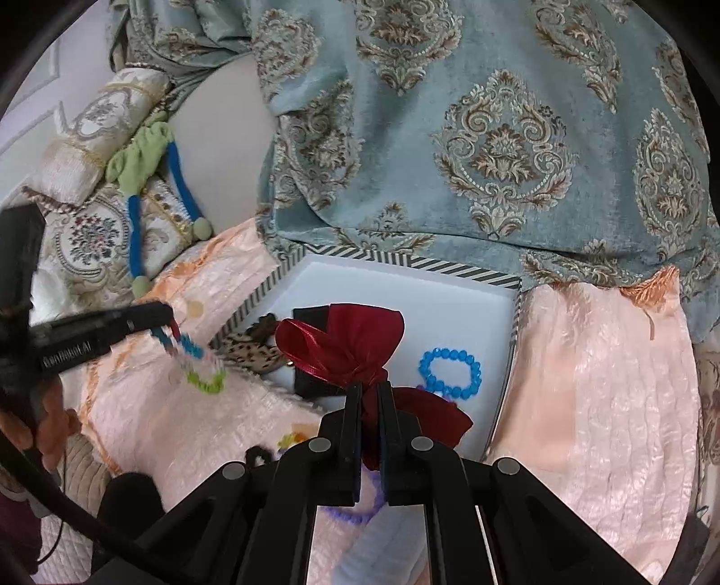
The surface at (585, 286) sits 10.6 inches from the camera.
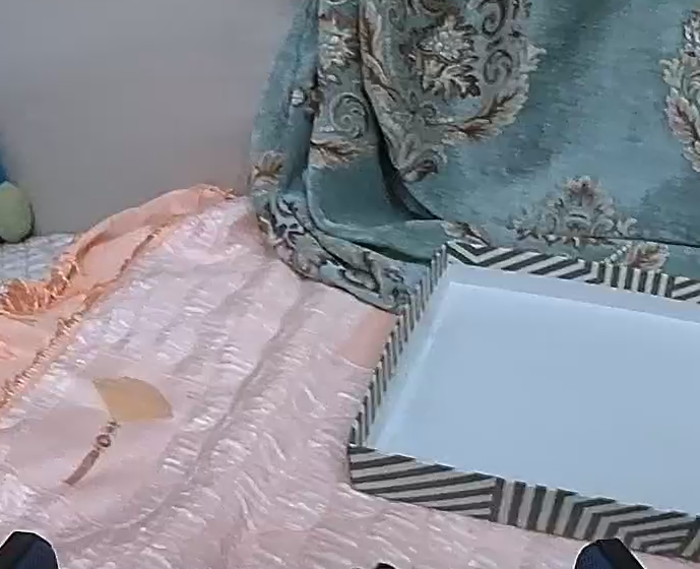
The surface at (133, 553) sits 10.4 inches from the camera.
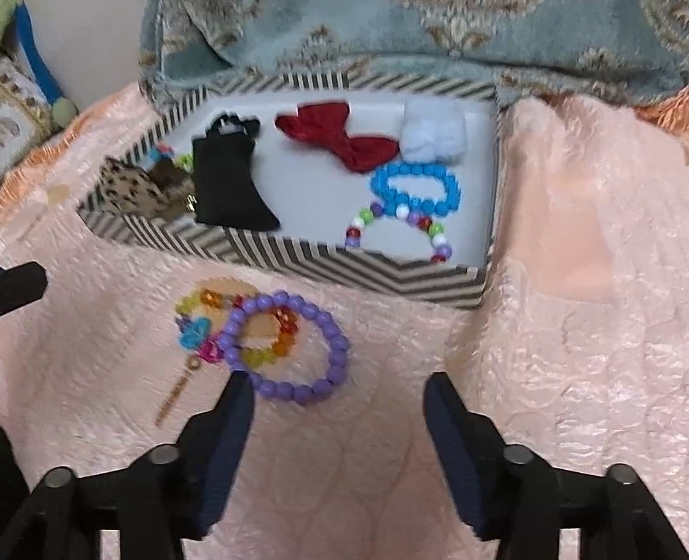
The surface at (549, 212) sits 9.2 inches from the camera.
